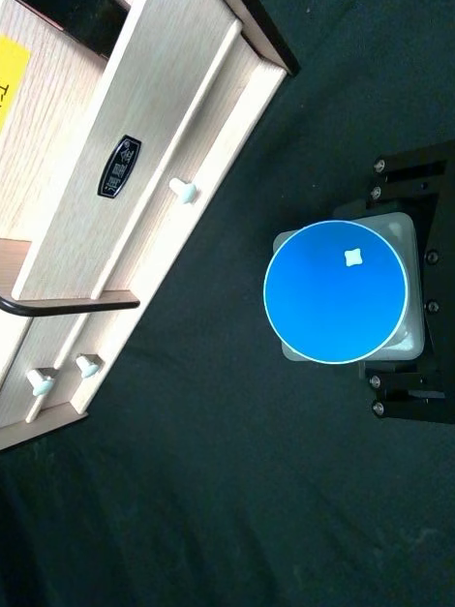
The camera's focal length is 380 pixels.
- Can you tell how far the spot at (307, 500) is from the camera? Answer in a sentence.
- As far as I can tell, the spot at (307, 500) is 20.9 centimeters from the camera.
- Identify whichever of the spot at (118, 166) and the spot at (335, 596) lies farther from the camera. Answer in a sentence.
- Of the spot at (118, 166) and the spot at (335, 596), the more distant from the viewpoint is the spot at (335, 596).
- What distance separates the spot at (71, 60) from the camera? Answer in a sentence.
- The distance from the camera to the spot at (71, 60) is 18.3 centimeters.
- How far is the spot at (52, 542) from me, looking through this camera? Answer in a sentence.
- As far as I can tell, the spot at (52, 542) is 32.5 centimeters from the camera.
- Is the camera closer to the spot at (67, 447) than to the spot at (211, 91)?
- no
